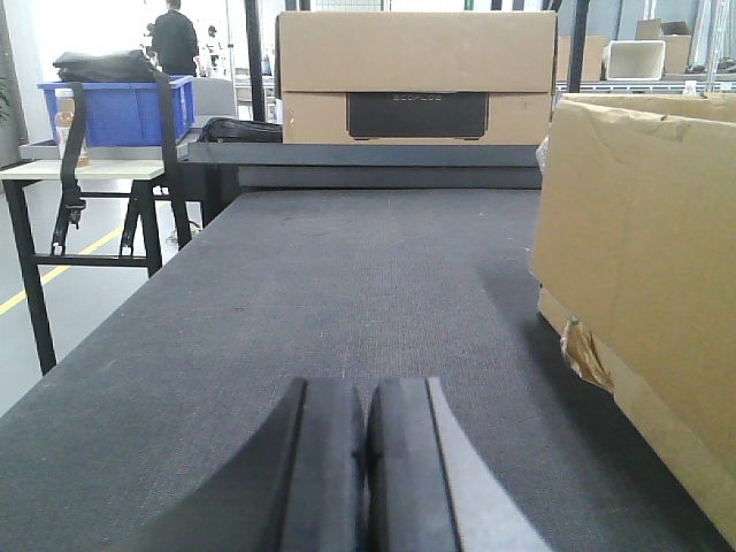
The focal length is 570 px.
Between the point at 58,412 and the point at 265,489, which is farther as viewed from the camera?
the point at 58,412

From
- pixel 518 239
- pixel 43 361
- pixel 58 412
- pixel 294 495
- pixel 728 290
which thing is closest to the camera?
pixel 294 495

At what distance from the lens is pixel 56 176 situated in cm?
131.3

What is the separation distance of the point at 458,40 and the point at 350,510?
97.0 centimetres

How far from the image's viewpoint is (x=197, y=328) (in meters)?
0.508

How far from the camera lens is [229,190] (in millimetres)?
1101

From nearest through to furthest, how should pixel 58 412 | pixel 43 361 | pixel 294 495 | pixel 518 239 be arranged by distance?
pixel 294 495 < pixel 58 412 < pixel 518 239 < pixel 43 361

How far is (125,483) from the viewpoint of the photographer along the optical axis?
326 millimetres

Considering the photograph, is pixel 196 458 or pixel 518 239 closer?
pixel 196 458

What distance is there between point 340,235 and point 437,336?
30.6cm

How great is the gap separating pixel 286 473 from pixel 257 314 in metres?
0.463

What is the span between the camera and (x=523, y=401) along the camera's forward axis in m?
0.393

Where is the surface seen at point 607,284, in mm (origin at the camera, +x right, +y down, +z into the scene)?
(171, 22, 381)

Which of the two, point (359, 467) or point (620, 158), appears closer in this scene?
point (359, 467)

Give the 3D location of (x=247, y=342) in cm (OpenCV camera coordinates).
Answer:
(-8.9, 7.6, 48.1)

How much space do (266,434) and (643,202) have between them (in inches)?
12.44

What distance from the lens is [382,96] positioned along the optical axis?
3.175ft

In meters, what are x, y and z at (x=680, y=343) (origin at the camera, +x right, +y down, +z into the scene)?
(0.175, 0.048, 0.304)

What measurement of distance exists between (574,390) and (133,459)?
296 mm

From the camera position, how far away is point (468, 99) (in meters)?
0.974

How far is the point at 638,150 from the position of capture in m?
0.341

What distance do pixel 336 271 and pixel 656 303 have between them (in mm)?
363

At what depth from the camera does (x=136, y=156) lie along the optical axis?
1453 mm
